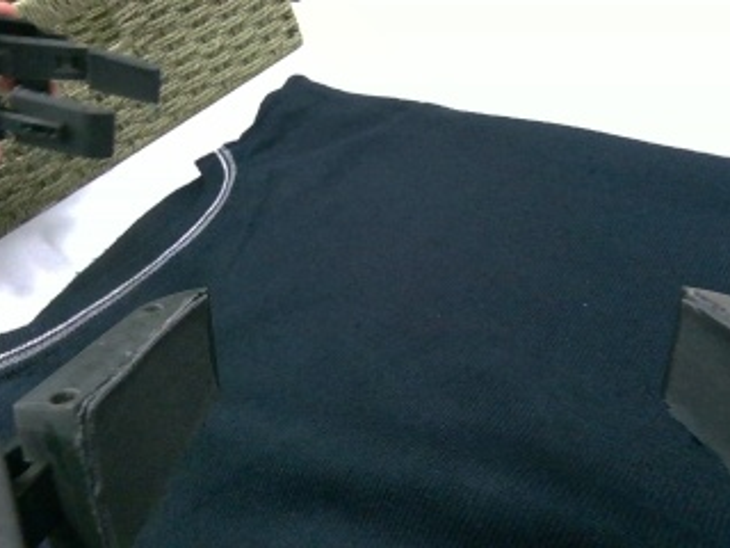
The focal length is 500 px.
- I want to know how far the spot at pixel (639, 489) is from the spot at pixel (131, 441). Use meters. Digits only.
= 0.137
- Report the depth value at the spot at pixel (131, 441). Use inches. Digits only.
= 2.8
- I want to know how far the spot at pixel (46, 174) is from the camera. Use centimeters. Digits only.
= 38.6
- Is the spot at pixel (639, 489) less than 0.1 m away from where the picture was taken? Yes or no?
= No.
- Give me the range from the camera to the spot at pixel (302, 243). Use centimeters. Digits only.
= 26.4
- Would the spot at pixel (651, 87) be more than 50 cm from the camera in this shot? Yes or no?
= No.
